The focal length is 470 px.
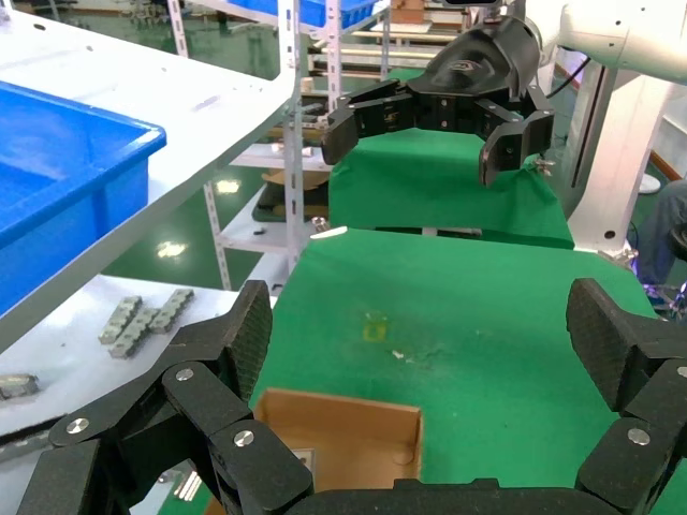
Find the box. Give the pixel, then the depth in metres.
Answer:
(341, 433), 0.529 metres

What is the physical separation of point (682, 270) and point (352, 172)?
1.735 meters

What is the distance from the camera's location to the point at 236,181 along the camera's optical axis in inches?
113.32

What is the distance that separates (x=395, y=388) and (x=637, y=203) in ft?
9.216

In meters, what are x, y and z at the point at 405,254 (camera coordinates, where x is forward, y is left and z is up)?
(0.847, -0.114, 0.004)

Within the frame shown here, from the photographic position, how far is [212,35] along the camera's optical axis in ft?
17.913

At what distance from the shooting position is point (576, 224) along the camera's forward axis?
1.855m

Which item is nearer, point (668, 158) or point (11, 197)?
point (11, 197)

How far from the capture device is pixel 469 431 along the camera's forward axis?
1.732 feet

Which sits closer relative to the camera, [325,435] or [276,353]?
[325,435]

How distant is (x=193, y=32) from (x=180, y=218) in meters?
3.920

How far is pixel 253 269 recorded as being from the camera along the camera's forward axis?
213.9 centimetres

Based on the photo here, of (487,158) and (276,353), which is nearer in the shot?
(487,158)

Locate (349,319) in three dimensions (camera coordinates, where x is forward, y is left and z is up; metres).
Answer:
(0.700, -0.010, -0.093)

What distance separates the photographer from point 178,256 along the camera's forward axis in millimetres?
2264

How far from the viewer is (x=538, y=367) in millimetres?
609

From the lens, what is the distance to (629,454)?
7.7 cm

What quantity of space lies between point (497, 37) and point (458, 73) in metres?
0.045
